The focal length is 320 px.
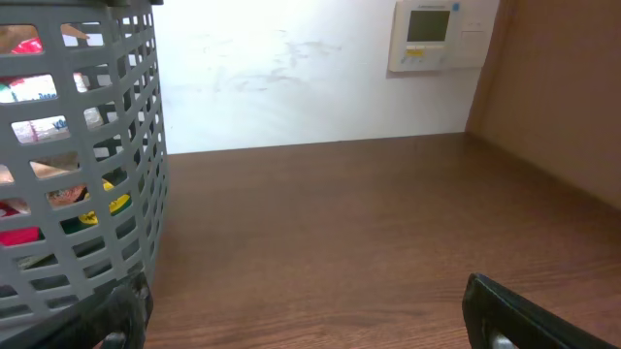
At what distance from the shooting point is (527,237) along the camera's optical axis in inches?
15.54

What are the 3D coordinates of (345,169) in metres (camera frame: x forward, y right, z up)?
(0.551, 0.067, 0.007)

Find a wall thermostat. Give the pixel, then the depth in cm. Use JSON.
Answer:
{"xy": [432, 34], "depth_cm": 58.9}

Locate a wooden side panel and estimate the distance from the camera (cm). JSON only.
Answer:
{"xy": [563, 88], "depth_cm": 52.0}

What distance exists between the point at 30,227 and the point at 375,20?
22.04 inches

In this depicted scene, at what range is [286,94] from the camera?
0.590 m

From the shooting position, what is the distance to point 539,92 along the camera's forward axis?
22.10 inches

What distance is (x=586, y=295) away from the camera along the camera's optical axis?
31.5cm

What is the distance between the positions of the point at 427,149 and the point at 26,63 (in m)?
0.610

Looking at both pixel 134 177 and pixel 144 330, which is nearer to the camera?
pixel 144 330

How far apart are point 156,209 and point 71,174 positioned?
0.479ft

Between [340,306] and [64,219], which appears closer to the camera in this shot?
[64,219]

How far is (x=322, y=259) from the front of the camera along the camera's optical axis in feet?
1.163

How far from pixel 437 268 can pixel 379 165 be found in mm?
254

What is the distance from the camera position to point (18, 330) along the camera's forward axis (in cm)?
22.6

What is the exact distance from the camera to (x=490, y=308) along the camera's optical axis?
0.266ft

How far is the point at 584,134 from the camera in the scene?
49.5 centimetres

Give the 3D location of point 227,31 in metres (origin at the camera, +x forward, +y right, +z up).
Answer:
(0.517, -0.132, 0.234)

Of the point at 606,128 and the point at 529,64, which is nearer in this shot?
the point at 606,128
